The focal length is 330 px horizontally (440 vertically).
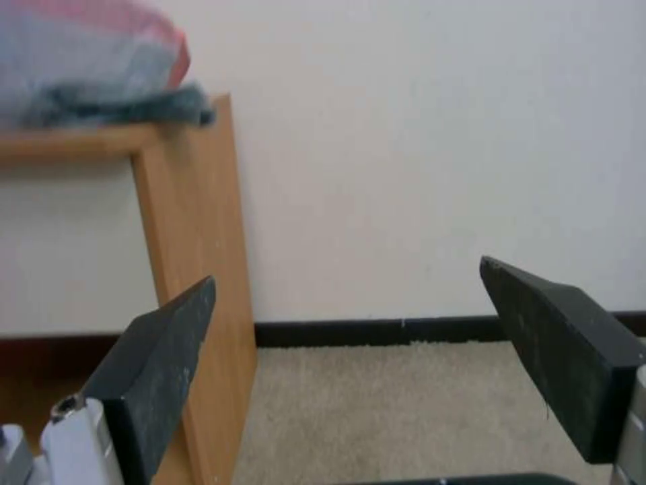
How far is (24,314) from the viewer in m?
0.38

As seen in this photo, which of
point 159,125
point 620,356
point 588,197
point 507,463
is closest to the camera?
point 620,356

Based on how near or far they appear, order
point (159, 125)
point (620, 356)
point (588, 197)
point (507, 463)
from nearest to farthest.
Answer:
1. point (620, 356)
2. point (159, 125)
3. point (507, 463)
4. point (588, 197)

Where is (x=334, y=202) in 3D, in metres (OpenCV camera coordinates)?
(0.026, -0.065, 0.717)

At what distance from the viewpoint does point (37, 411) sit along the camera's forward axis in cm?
56.7

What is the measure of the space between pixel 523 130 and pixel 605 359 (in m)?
0.73

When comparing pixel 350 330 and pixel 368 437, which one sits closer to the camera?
pixel 368 437

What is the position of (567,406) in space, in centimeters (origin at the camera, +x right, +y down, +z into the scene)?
(6.2, 3.1, 8.3)

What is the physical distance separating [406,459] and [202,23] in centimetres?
70.6

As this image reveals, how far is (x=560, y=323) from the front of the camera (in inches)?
3.34

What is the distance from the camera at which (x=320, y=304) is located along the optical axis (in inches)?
31.41

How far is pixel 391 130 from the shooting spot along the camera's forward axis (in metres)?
0.67

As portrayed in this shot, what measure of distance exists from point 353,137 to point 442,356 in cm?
44.4

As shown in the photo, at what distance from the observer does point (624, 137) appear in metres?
0.69

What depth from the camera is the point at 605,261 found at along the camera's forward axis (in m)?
0.78

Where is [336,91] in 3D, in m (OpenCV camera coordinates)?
(0.026, -0.222, 0.646)

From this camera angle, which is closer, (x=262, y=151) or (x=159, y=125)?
(x=159, y=125)

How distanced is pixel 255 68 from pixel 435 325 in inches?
23.97

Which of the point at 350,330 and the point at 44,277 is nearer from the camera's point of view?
the point at 44,277

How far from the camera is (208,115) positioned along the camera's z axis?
1.161ft

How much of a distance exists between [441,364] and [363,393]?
0.20 metres

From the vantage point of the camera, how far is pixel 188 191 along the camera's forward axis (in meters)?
0.41

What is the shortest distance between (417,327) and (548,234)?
1.120 feet
